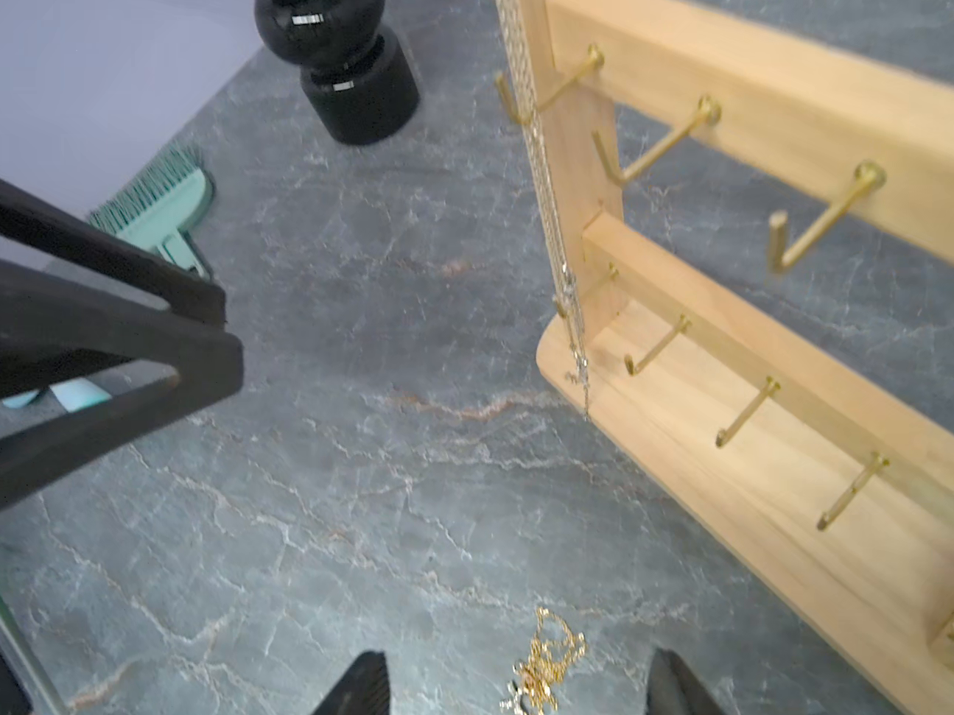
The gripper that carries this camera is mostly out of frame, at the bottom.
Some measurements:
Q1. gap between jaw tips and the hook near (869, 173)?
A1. around 4.7 in

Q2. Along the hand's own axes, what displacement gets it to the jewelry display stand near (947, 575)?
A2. 7.1 in to the right, 2.5 in down, 3.7 in forward

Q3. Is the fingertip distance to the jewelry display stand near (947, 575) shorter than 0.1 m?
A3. nope

